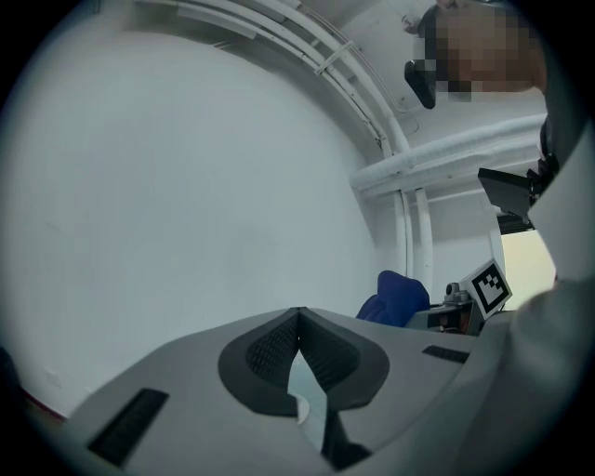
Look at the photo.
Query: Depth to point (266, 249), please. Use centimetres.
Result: It's 59.3 centimetres away.
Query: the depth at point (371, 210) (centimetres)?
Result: 131.1 centimetres, roughly.
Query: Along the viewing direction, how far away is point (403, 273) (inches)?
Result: The camera is 33.2 inches from point (403, 273).
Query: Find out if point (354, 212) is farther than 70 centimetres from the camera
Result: Yes
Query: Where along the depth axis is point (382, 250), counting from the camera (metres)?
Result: About 1.234 metres from the camera.
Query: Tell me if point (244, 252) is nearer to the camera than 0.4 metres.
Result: No
